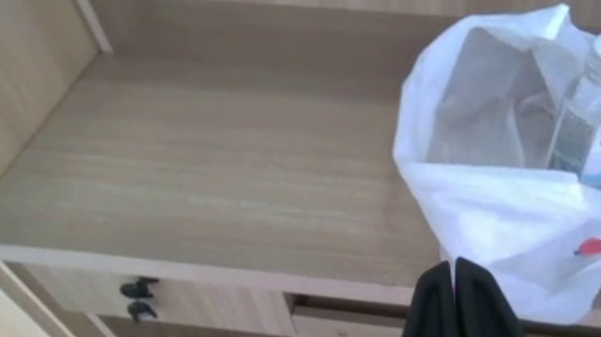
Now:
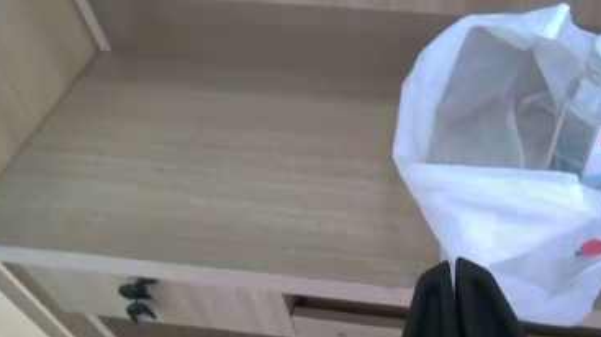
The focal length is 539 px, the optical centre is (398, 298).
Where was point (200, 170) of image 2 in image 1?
[201, 170]
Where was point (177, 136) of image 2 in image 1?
[178, 136]
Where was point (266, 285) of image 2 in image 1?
[267, 284]
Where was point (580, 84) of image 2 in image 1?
[579, 83]
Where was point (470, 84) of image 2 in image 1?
[470, 84]
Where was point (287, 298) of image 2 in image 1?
[288, 297]
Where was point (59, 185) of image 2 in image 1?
[61, 185]
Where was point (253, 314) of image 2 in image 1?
[253, 314]
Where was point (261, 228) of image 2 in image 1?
[262, 227]
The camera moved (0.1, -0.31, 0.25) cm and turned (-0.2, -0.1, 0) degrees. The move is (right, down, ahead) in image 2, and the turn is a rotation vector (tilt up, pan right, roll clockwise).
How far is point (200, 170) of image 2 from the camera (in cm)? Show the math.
Match in image 1: (201, 170)
Lens distortion: small
Without the rotation = (201, 170) rotated by (0.2, 0.1, 0) degrees = (202, 168)
Disparity in x = 202 - 200 = 2 px, too small to triangulate
Depth ≈ 57.3 cm
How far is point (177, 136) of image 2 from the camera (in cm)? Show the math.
Match in image 1: (178, 136)
Lens distortion: small
Without the rotation = (178, 136) rotated by (0.2, 0.1, 0) degrees = (179, 134)
Disparity in x = 179 - 177 = 2 px, too small to triangulate
Depth ≈ 60.3 cm
